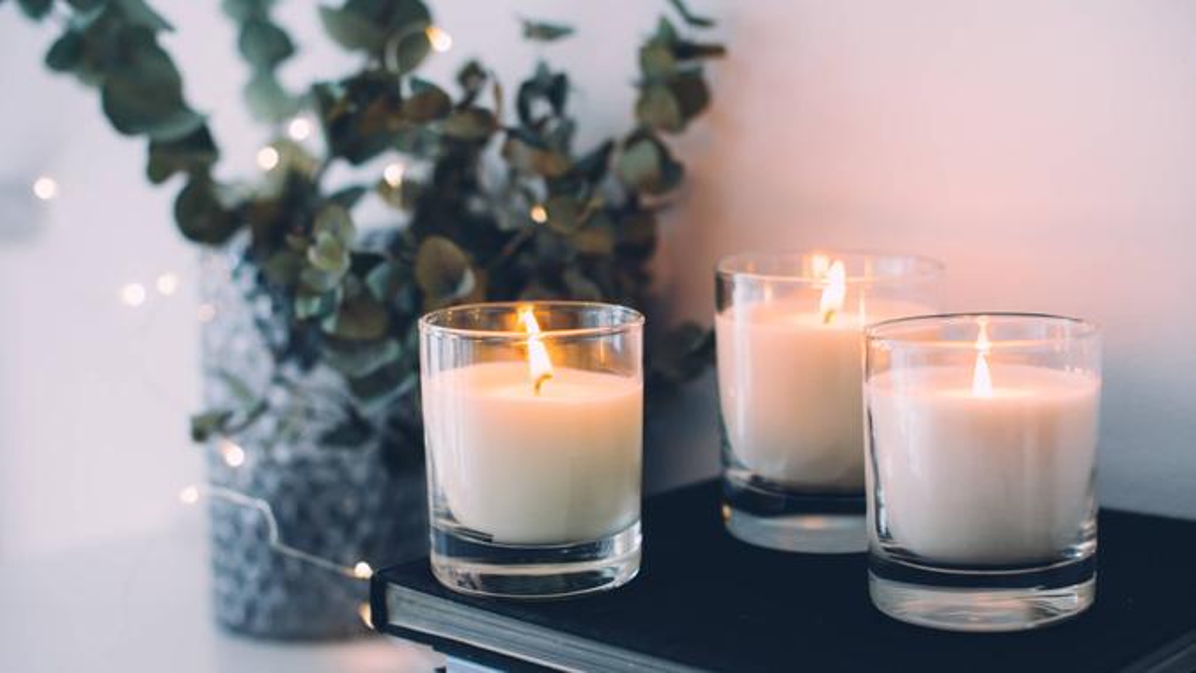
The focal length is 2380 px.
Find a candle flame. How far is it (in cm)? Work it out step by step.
Position in the image: (535, 351)
Endpoints: (527, 309), (539, 392)
Apparent size = √((539 - 527)² + (392 - 309)²) = 84 px
True size ≈ 2.8 cm
Depth = focal length · true size / apparent size = 2380 · 2.8 / 84 = 79.3 cm
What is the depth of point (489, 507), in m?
0.782
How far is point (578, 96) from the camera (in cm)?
102.0
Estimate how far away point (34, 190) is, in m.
1.276
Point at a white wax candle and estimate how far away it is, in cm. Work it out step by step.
Position in the image: (986, 461)
Endpoints: (877, 457), (1092, 464)
Apparent size = √((1092 - 877)² + (464 - 457)²) = 215 px
True size ≈ 6.7 cm
Depth = focal length · true size / apparent size = 2380 · 6.7 / 215 = 74.2 cm
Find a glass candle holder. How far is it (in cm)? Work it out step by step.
Position in the image: (982, 470)
Endpoints: (978, 629), (986, 314)
Apparent size = √((986 - 978)² + (629 - 314)²) = 315 px
True size ≈ 9.9 cm
Depth = focal length · true size / apparent size = 2380 · 9.9 / 315 = 74.8 cm
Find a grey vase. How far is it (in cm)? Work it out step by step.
Position in the image: (295, 479)
Endpoints: (231, 248), (337, 634)
Apparent size = √((337 - 231)² + (634 - 248)²) = 400 px
True size ≈ 17.0 cm
Depth = focal length · true size / apparent size = 2380 · 17.0 / 400 = 101.2 cm
